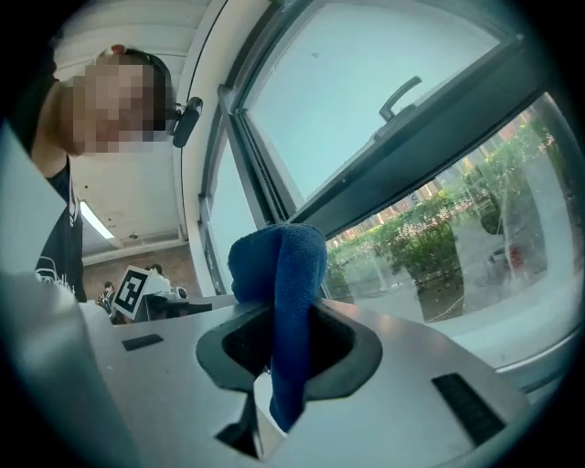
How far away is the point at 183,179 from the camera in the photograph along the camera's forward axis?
1.70 meters

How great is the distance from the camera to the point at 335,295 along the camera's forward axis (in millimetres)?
463

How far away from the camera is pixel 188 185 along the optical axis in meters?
1.85

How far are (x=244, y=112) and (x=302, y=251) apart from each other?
907mm

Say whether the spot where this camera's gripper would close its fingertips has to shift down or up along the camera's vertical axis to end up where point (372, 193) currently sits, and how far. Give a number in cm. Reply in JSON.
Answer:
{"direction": "up", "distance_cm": 12.8}

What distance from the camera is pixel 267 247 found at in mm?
105

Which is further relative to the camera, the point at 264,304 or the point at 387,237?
the point at 387,237

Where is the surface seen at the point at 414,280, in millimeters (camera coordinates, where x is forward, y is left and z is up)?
(286, -323, -133)

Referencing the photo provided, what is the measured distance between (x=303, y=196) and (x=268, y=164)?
0.21 meters

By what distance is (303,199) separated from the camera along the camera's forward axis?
449 millimetres

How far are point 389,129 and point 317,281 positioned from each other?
0.28 m

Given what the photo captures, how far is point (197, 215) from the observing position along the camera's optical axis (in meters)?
2.67

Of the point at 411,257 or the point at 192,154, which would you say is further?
the point at 192,154

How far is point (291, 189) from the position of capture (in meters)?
0.47

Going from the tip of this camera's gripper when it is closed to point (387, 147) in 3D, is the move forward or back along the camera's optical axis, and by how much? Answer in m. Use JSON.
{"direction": "forward", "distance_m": 0.091}

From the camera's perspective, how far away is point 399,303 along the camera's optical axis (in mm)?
320

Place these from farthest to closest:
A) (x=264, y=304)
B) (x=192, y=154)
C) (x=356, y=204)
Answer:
(x=192, y=154)
(x=356, y=204)
(x=264, y=304)

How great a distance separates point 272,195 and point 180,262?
4206 mm

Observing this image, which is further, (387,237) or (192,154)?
(192,154)

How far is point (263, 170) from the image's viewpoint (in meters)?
0.50

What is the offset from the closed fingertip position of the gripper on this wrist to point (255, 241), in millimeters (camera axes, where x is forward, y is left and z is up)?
(1, 23, 44)

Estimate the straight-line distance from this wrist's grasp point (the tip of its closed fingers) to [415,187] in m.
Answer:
0.31

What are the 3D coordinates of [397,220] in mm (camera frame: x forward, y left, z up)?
(294, -256, 24)

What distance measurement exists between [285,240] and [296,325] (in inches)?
2.36

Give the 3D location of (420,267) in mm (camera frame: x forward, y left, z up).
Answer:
(273, -323, -95)

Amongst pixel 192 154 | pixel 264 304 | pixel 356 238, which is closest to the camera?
pixel 264 304

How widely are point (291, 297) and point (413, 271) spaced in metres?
0.38
